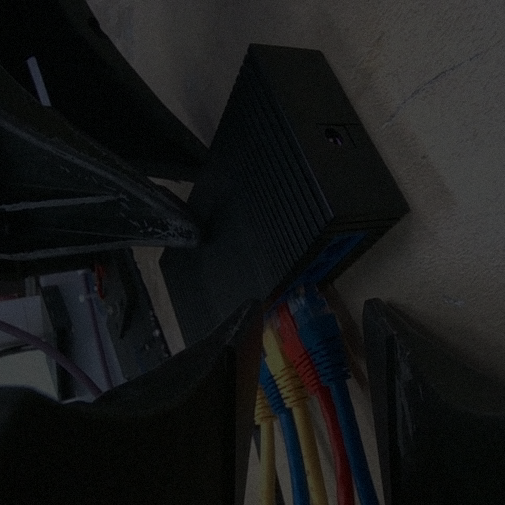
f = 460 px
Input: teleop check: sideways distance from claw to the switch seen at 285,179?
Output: Lining my fingers up with the switch seen at 285,179 takes a sideways move of 0.8 cm to the left.
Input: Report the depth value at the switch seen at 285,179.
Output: The switch seen at 285,179 is at a depth of 13.6 cm.
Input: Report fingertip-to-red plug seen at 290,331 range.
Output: Measured at the fingertips, my distance to the red plug seen at 290,331 is 1.8 cm.
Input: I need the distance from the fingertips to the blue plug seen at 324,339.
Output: Measured at the fingertips, my distance to the blue plug seen at 324,339 is 0.8 cm.
